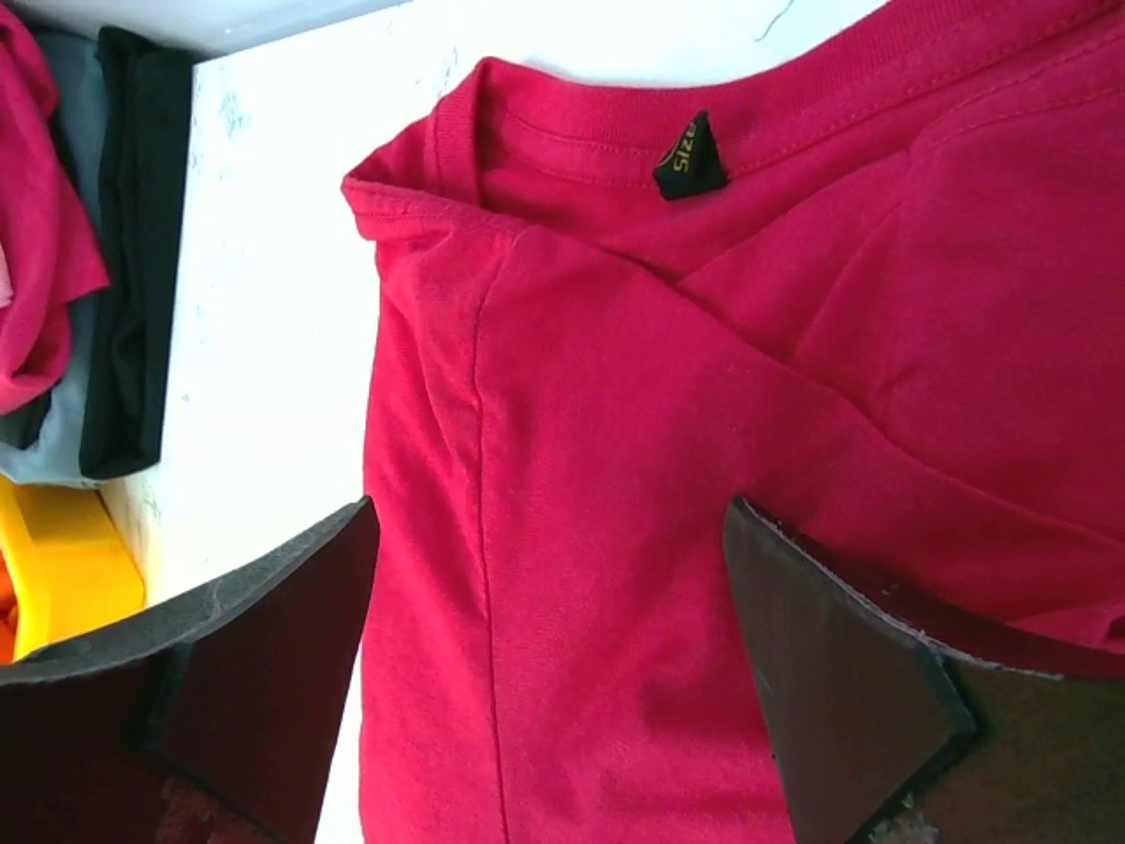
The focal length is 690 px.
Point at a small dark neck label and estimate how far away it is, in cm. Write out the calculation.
Pixel: (689, 171)
Endpoints: (656, 167), (717, 148)
Span in the image = sqrt((717 - 656)^2 + (167 - 148)^2) = 64 px
Real span: about 1.4 cm
Depth = focal length * real span / span in the image = 690 * 1.4 / 64 = 15.1 cm
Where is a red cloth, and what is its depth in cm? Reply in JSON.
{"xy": [865, 338], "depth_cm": 13.2}
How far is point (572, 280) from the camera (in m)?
0.166
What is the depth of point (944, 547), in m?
0.121
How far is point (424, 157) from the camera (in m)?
0.200
